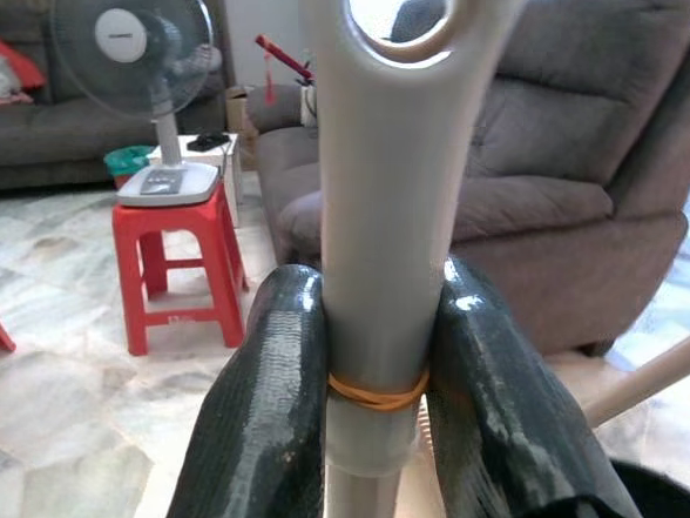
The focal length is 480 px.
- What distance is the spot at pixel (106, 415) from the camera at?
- Around 1108 mm.
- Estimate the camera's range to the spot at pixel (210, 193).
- Around 1189 mm.
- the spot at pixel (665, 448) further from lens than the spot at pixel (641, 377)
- Yes.
